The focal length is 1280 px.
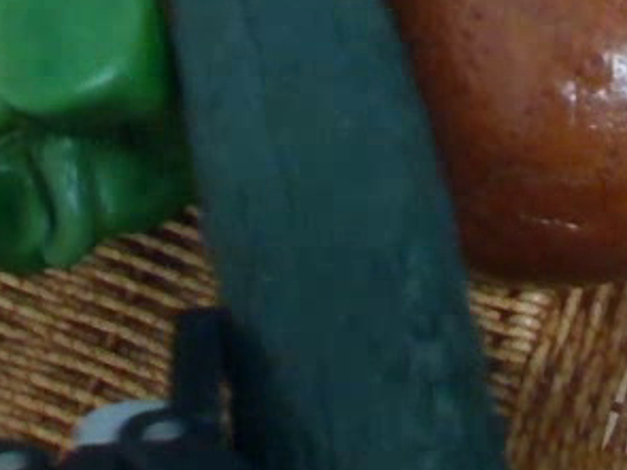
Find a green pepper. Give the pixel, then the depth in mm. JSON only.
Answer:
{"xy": [1, 22], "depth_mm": 223}

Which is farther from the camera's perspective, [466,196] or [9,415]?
[9,415]

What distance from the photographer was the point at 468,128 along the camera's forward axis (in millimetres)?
221

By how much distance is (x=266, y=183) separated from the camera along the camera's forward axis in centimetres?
17.8

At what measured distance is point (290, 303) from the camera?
0.579ft

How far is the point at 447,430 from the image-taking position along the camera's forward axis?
0.167m

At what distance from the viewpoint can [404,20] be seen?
22.8 cm

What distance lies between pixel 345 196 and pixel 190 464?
51 millimetres

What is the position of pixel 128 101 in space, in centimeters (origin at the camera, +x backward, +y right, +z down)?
(-22.4, -3.2, -2.4)

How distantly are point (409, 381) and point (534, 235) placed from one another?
67 millimetres

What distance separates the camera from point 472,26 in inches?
8.65

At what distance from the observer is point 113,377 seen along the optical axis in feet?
0.873

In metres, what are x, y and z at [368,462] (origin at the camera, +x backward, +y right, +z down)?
(-0.168, 0.007, 0.030)

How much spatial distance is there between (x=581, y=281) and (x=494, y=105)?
41mm

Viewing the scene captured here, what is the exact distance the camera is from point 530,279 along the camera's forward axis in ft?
0.790

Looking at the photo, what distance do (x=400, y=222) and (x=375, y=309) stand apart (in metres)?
0.012

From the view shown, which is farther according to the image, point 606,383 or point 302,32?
point 606,383

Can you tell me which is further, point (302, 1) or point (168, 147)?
point (168, 147)

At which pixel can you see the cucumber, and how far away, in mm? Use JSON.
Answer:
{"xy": [296, 126], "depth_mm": 178}

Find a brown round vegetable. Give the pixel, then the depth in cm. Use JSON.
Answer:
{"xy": [581, 109], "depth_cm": 21.6}
